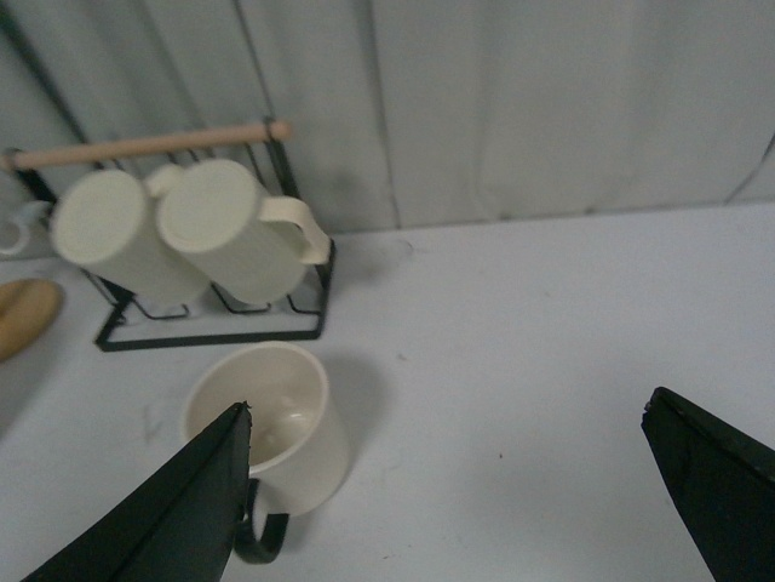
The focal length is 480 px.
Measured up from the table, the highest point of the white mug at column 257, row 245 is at 171 millimetres.
